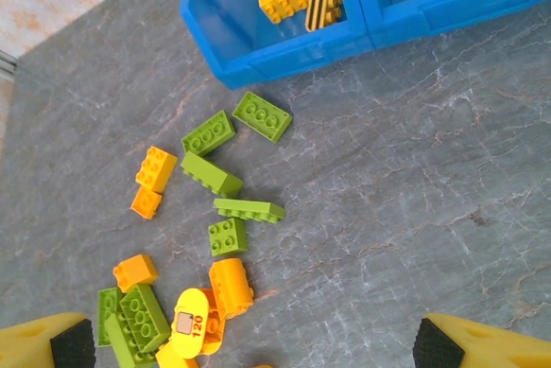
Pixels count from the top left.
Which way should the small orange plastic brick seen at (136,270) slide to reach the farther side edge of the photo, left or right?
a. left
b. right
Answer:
b
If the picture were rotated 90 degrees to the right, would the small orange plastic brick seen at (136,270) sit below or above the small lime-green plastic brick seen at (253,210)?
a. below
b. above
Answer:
b
